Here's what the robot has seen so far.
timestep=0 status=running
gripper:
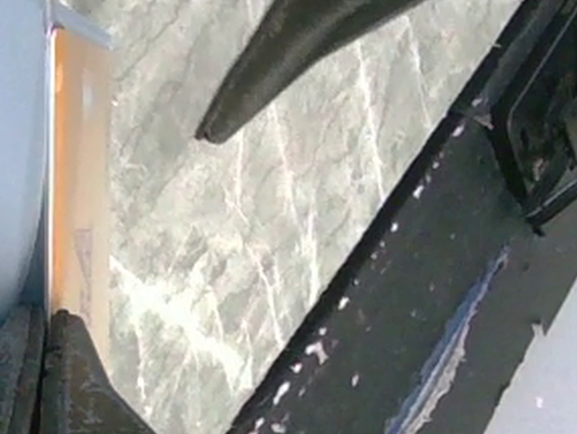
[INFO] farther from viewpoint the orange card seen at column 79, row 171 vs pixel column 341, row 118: pixel column 341, row 118
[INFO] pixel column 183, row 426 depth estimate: 0.27 m
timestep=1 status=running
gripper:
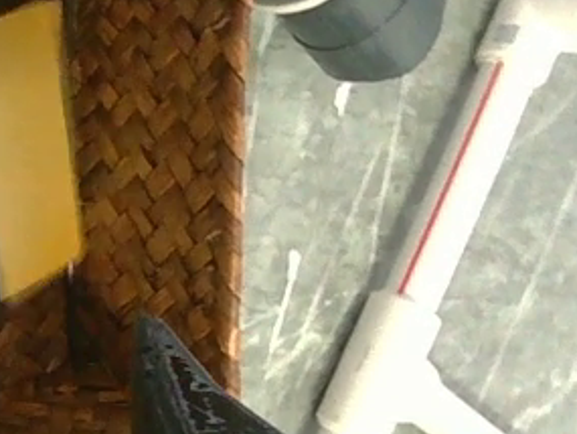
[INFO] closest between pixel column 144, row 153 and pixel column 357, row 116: pixel column 144, row 153
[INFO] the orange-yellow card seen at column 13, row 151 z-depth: 0.24 m
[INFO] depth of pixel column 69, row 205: 0.27 m
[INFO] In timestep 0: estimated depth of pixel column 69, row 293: 0.14 m
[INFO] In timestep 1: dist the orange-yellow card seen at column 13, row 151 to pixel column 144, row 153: 0.04 m
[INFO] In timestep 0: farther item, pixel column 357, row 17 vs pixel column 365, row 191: pixel column 365, row 191
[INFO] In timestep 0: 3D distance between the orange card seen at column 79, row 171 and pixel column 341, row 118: 0.19 m
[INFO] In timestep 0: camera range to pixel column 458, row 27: 0.38 m
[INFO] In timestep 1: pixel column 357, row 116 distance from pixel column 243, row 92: 0.18 m
